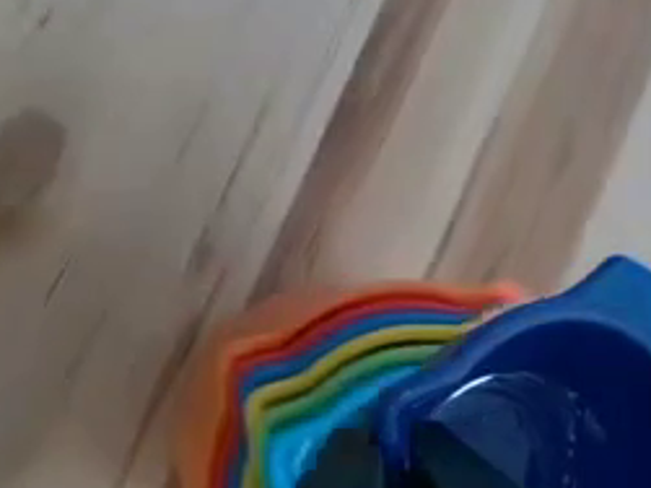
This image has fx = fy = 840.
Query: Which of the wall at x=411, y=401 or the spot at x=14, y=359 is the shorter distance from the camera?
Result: the wall at x=411, y=401
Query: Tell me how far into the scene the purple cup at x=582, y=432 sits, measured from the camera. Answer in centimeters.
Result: roughly 12.5 cm
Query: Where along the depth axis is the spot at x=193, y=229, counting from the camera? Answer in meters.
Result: roughly 0.215 m
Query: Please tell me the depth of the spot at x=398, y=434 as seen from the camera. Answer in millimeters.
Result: roughly 98 mm
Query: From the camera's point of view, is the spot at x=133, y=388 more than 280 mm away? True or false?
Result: false
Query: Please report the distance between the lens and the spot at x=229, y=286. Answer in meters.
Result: roughly 0.218 m
